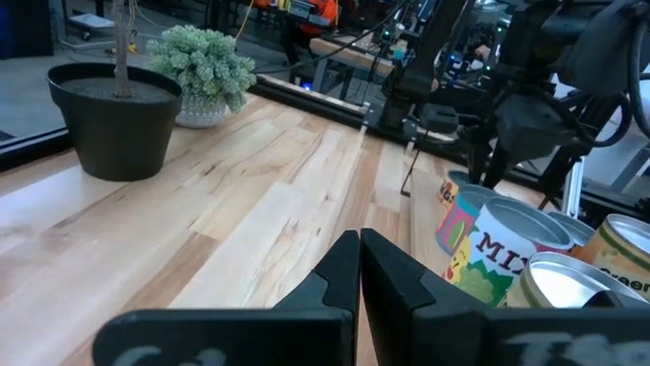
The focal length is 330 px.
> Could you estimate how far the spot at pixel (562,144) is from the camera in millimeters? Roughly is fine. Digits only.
308
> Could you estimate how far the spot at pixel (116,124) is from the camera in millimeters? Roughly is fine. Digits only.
314
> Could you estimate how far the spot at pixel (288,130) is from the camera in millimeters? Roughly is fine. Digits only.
620
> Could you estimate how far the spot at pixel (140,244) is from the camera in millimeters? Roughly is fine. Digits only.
294
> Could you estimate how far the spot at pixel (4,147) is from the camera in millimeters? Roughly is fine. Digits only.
327
